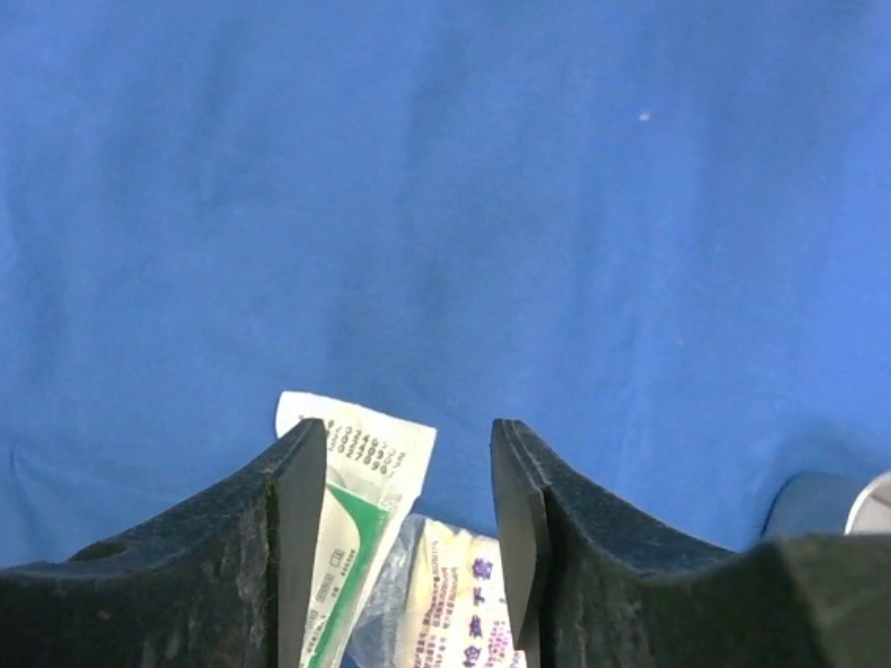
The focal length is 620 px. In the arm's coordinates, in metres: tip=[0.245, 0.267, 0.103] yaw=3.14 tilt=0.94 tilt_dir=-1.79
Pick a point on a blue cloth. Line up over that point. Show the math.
Blue cloth: pixel (619, 211)
Spot straight below the gripper: (353, 411)
Offset right in the image: about 0.113 m
Offset up in the image: about 0.081 m
Image right, in the arm's axes = (cos(yaw), sin(yaw)) = (cos(3.14), sin(3.14)) = (-1.000, 0.002)
Image up, in the arm's axes = (-sin(yaw), cos(yaw)) = (-0.002, -1.000)
Move = offset right * image right + offset up * image up = 0.113 * (-1.000, 0.002) + 0.081 * (-0.002, -1.000) = (-0.113, -0.081) m
Target = tip + move = (0.245, 0.267) + (-0.113, -0.081) = (0.132, 0.186) m
Distance to move = sqrt((-0.113)^2 + (-0.081)^2) = 0.139 m
Lined up before moving (within 0.02 m)? 0.139 >= 0.02, so no
